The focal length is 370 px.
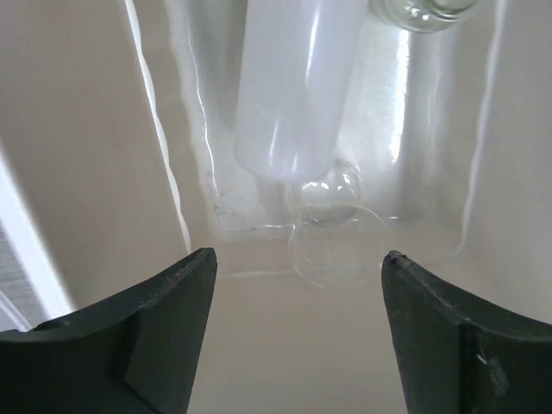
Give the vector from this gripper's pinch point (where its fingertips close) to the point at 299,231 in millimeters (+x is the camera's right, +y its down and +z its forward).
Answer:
(10, -1, 136)

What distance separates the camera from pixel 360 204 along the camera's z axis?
10.68 inches

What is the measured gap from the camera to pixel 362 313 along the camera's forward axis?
0.223 meters

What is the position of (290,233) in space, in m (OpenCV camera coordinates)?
(0.011, 0.020, 0.286)

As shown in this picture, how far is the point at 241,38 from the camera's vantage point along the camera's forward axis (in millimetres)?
222

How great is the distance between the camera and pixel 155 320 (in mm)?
92

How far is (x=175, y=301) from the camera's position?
0.346ft

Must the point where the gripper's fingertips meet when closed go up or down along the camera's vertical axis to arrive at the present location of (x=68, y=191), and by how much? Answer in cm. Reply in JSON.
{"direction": "up", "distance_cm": 2.6}

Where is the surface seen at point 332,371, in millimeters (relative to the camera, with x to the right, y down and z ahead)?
(29, 84, 187)

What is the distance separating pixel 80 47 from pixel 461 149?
20.6 cm

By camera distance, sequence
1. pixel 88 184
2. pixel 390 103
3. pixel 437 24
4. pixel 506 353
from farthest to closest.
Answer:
1. pixel 390 103
2. pixel 437 24
3. pixel 88 184
4. pixel 506 353

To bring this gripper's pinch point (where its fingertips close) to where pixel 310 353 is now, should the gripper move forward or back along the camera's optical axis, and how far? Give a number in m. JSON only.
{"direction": "forward", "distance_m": 0.049}

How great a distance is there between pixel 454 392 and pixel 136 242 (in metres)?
0.155

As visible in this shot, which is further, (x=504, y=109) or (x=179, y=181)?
(x=179, y=181)

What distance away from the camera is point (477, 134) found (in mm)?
203

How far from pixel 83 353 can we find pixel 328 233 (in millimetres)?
233

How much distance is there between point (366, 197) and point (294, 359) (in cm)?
12.6

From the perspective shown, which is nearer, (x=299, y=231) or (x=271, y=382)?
(x=271, y=382)

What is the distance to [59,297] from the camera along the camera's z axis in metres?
0.130

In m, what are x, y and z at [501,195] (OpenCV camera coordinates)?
(0.117, -0.006, 0.185)

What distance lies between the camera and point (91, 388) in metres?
0.066

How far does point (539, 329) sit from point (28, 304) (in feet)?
1.224

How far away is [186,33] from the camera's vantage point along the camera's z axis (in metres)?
0.221

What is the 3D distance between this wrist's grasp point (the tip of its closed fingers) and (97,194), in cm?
8.5

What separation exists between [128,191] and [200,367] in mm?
96

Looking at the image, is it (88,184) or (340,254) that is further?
(340,254)

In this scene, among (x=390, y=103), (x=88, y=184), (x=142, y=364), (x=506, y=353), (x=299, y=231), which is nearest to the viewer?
(x=506, y=353)
